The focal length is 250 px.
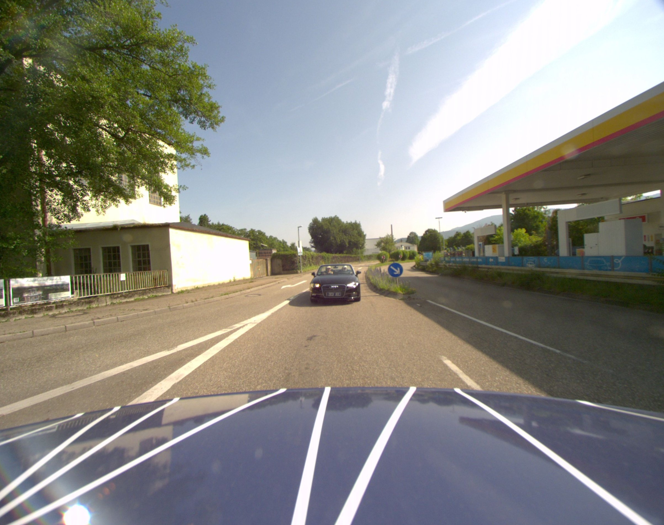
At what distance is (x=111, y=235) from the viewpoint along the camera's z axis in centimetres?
1237

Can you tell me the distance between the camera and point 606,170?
36.8ft

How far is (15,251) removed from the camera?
23.9 ft

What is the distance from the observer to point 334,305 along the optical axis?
8.75m

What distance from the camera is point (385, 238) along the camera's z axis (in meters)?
47.9

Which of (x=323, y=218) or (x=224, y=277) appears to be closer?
(x=224, y=277)

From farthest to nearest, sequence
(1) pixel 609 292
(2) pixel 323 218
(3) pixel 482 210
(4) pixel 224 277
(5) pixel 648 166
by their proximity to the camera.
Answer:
1. (2) pixel 323 218
2. (3) pixel 482 210
3. (4) pixel 224 277
4. (5) pixel 648 166
5. (1) pixel 609 292

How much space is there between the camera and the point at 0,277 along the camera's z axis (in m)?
7.79

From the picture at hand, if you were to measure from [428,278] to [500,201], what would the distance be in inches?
271

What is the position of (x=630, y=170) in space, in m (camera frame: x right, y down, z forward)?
(13.19, -4.07, 11.35)

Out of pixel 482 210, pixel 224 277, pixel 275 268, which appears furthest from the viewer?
pixel 275 268

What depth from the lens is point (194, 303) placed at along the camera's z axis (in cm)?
952

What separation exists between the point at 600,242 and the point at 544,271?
1.89 meters

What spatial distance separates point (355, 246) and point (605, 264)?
65.6 meters

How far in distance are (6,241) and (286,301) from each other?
27.6 ft

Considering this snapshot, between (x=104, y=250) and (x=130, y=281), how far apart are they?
2296 mm

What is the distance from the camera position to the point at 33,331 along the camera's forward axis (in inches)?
237

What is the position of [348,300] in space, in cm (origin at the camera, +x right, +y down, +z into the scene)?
(61, 143, 966)

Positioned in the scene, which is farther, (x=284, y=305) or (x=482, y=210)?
(x=482, y=210)

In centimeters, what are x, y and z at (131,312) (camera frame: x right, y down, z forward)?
(-663, 164, 820)

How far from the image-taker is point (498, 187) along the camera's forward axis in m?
12.6

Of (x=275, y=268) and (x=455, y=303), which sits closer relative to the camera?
(x=455, y=303)

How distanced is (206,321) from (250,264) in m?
15.9
